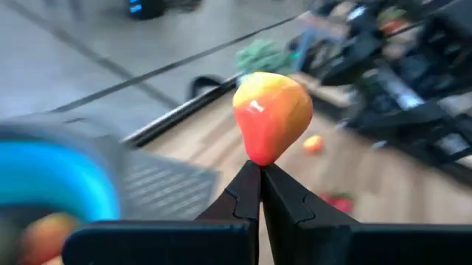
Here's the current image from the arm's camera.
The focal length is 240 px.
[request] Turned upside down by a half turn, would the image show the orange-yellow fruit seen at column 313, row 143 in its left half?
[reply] yes
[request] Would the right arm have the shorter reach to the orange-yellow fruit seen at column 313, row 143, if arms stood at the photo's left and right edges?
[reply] yes
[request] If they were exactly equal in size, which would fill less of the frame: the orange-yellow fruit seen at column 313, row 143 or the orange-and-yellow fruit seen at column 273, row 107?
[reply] the orange-yellow fruit
